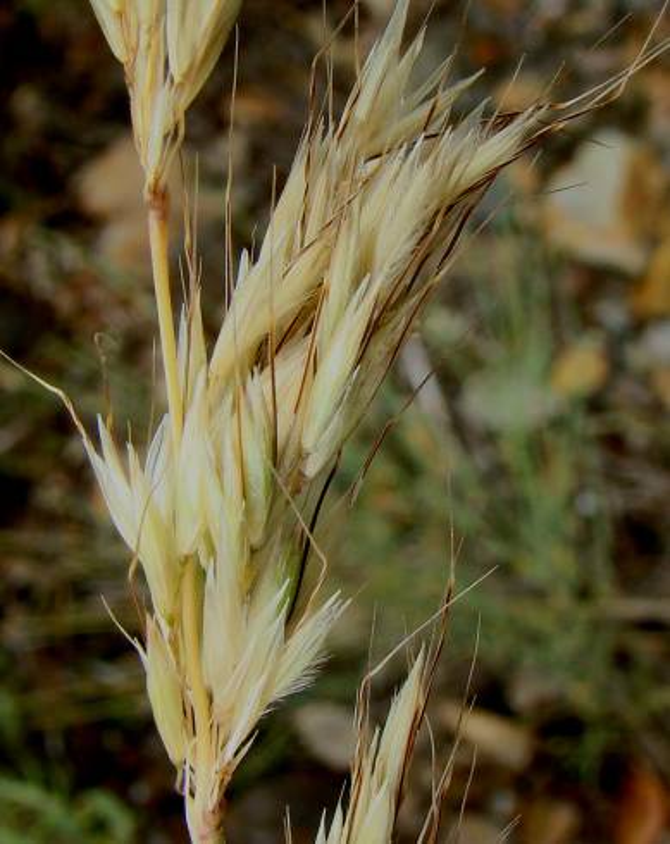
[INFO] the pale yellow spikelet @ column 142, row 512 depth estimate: 5.2in
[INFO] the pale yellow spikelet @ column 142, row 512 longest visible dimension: 0.5in
